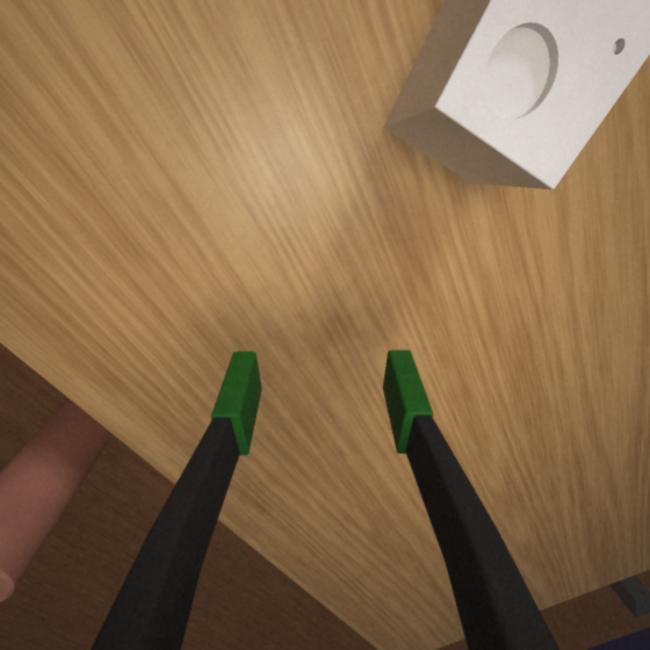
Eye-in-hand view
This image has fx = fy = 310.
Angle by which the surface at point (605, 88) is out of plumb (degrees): 90 degrees
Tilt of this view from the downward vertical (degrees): 27 degrees
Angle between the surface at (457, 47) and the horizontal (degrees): 90 degrees
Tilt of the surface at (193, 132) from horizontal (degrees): 0 degrees
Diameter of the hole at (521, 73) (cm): 3cm
